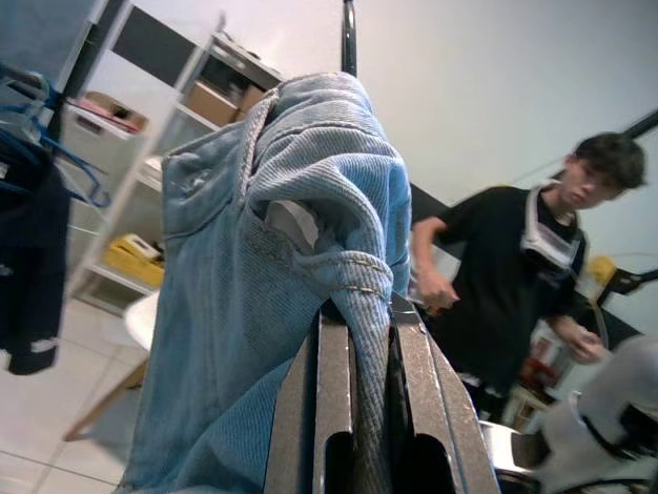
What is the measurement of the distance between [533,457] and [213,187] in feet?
1.179

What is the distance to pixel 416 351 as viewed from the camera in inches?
3.03

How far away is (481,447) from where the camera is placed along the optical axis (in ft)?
0.210

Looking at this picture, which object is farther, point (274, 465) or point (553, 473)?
point (553, 473)

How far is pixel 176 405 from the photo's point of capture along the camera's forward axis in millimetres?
149

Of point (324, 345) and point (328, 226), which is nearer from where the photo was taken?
point (324, 345)

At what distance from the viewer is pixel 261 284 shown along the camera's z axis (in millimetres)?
119

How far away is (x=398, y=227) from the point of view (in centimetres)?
14.9

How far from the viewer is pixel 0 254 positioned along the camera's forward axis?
0.672m

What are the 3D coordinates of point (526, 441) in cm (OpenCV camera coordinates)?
(17.7, 17.5, 37.9)

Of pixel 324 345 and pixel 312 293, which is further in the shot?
pixel 312 293

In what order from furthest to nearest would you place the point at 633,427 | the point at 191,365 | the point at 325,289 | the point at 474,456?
the point at 633,427 → the point at 191,365 → the point at 325,289 → the point at 474,456

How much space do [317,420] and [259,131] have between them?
0.384 feet

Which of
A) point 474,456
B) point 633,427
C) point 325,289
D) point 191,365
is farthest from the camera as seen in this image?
point 633,427

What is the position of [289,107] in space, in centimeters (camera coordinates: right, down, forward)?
(-1.5, -5.3, 16.3)

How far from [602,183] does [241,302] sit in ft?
3.957

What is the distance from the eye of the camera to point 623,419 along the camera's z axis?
323 millimetres

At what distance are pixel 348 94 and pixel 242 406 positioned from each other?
127mm

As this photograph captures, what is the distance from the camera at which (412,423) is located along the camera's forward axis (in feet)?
0.217

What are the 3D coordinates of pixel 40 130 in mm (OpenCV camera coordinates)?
(-486, -196, 716)

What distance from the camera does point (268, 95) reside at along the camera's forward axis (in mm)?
187

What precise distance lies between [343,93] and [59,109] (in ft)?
2.636

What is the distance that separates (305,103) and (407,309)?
9.9 centimetres
